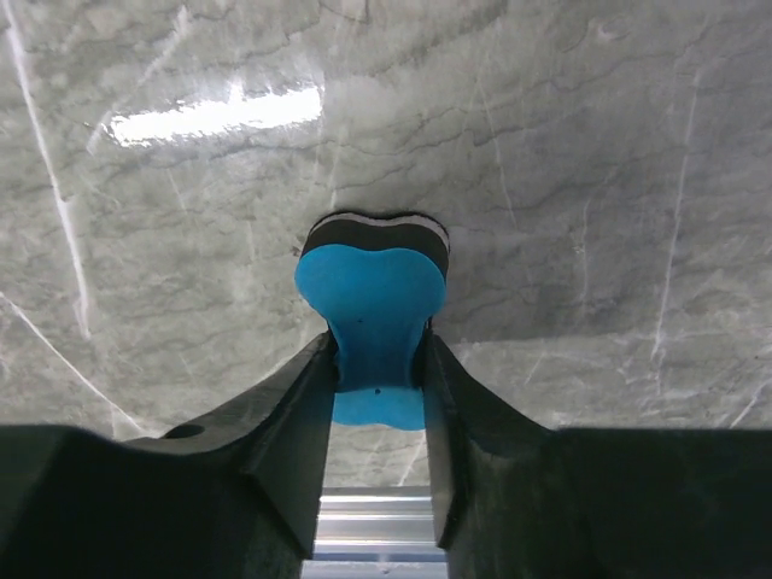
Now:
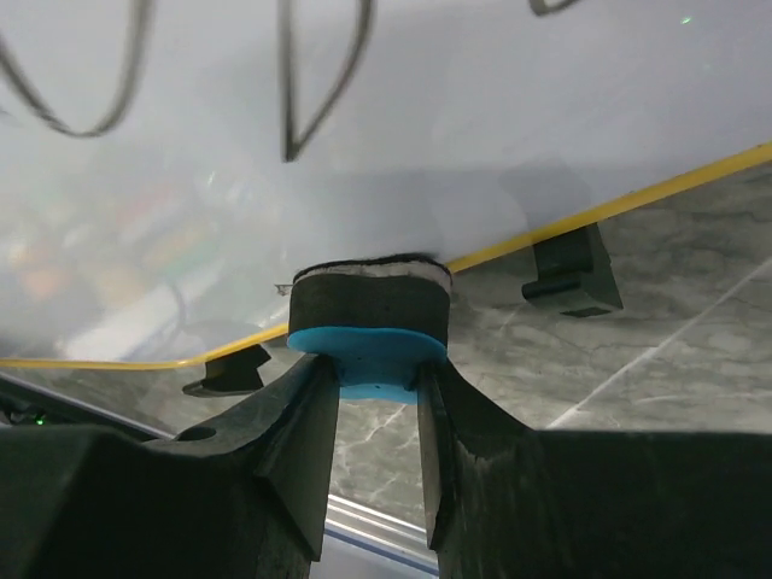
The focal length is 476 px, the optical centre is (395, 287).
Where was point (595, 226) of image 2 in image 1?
out of view
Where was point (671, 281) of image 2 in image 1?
out of view
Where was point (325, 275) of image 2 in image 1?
moved
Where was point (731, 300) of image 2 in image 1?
out of view
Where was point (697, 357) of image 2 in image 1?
[59, 18]
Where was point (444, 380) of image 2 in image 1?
on the gripper
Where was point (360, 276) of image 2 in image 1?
moved
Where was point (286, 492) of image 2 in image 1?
on the gripper
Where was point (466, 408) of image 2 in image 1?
on the gripper
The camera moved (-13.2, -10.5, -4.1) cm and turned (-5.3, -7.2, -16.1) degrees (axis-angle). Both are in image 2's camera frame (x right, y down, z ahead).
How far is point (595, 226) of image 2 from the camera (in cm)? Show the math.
Match in image 1: out of view, so can't triangulate
Estimated depth ≈ 12.2 cm
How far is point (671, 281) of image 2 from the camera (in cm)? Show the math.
Match in image 1: out of view, so can't triangulate
Estimated depth ≈ 13.0 cm
